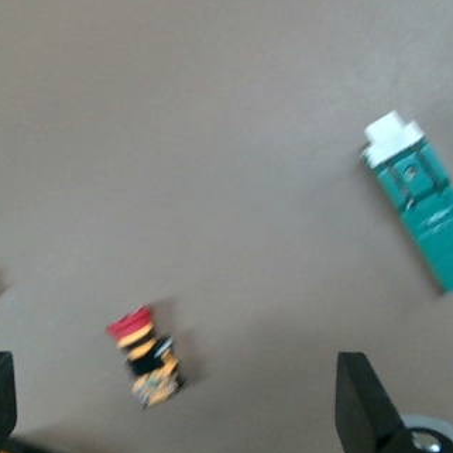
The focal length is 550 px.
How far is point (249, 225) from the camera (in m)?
0.46
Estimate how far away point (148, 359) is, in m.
0.45
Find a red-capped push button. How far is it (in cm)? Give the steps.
Position in the image: (143, 352)
Edges: (131, 313), (165, 400)
Span in pixels = sqrt((165 - 131)**2 + (400 - 313)**2) = 93 px
Physical span ~ 7.6 cm
Depth = focal length * physical span / span in pixels = 550 * 7.6 / 93 = 44.9 cm
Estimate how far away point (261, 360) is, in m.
0.45
